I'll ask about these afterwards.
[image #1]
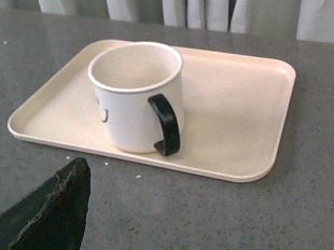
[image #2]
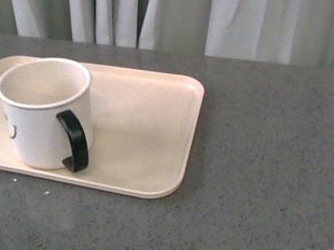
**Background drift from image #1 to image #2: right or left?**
left

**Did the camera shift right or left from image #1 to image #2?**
right

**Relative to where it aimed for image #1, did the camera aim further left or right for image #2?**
right

